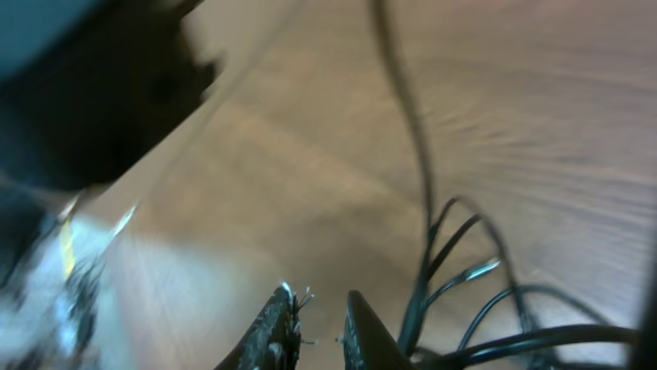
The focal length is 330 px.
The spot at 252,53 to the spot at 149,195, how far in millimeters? They're about 399 millimeters apart.
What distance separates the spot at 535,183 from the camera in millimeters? I'd say 327 millimeters.
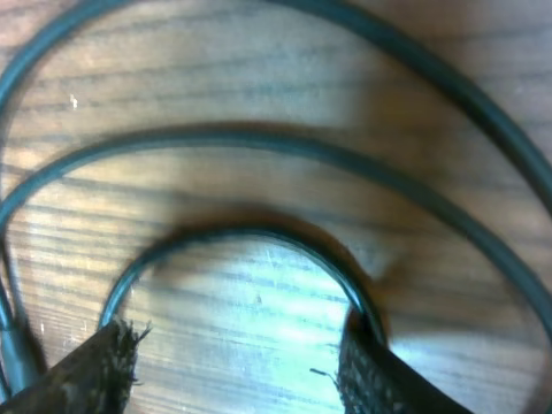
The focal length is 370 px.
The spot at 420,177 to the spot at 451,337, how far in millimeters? They're about 42 millimeters apart.
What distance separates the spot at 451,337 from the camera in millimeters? I'd say 92 millimeters.
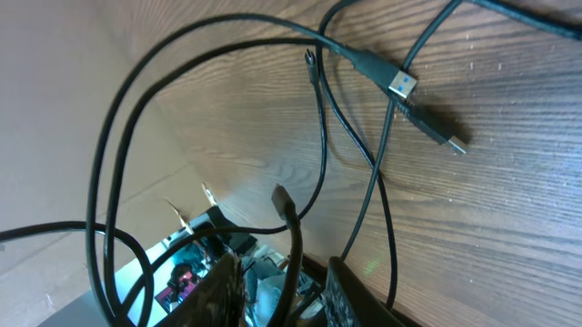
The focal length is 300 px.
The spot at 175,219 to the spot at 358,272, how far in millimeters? They're about 656 millimeters apart.
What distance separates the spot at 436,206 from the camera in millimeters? I'd say 224 millimeters.
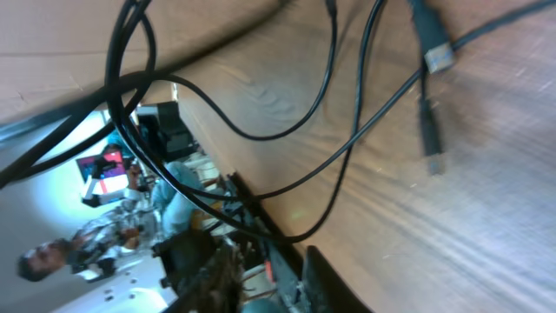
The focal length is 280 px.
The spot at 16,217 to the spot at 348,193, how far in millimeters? They're about 3213 millimeters apart.
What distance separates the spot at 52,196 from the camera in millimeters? I'd say 2502 millimeters.
